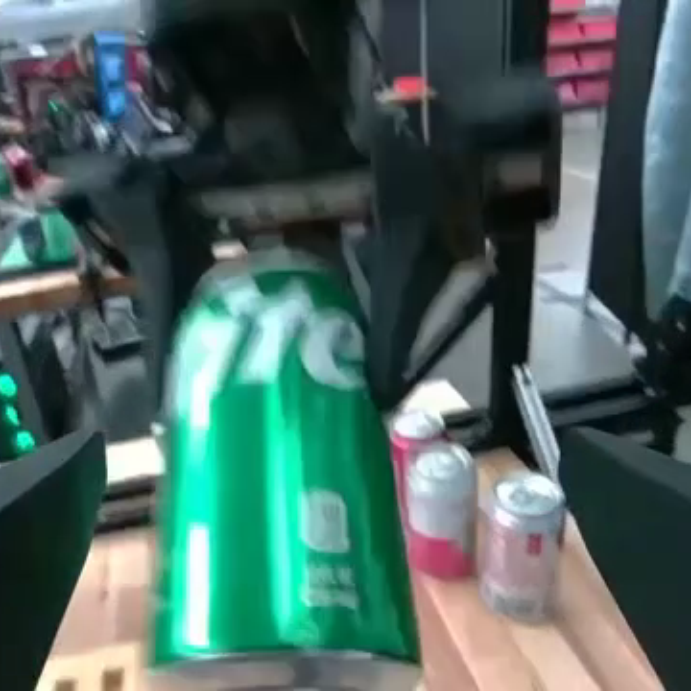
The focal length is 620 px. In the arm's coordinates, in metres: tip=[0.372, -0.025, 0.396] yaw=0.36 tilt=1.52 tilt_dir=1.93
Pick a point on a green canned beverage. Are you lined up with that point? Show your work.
Green canned beverage: at (285, 607)
Going straight down, the gripper lands at: (359, 634)
Offset right in the picture ≈ -0.015 m
Offset up in the picture ≈ 0.003 m
Picture right, in the arm's axes = (cos(yaw), sin(yaw)) = (cos(0.36), sin(0.36)) = (0.936, 0.352)
Picture up, in the arm's axes = (-sin(yaw), cos(yaw)) = (-0.352, 0.936)
Move = offset right × picture right + offset up × picture up = -0.015 × (0.936, 0.352) + 0.003 × (-0.352, 0.936) = (-0.015, -0.002) m
Goal = tip + move = (0.372, -0.025) + (-0.015, -0.002) = (0.357, -0.027) m
Length of the move = √((-0.015)² + (-0.002)²) = 0.015 m
Lined up (within 0.02 m)? 0.015 < 0.02, so yes
